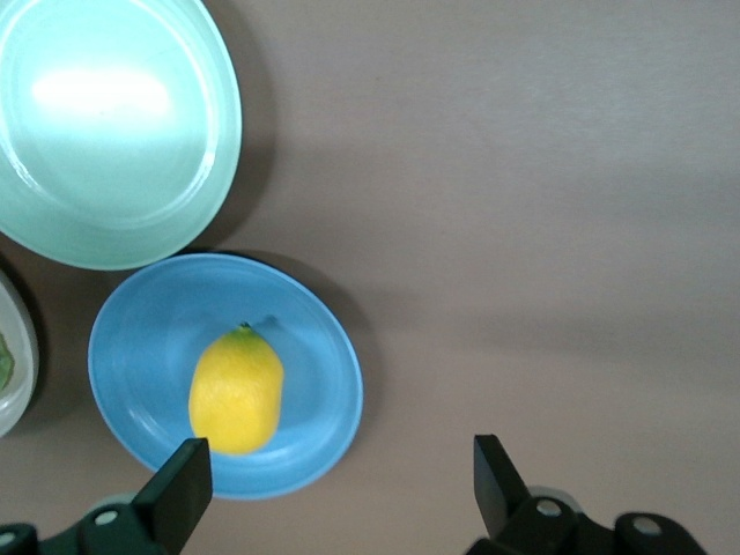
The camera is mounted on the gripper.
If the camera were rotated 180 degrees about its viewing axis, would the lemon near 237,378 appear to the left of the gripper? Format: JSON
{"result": "no"}
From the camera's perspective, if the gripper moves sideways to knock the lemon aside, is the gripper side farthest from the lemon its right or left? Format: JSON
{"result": "right"}
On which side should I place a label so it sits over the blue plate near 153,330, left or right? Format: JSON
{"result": "left"}
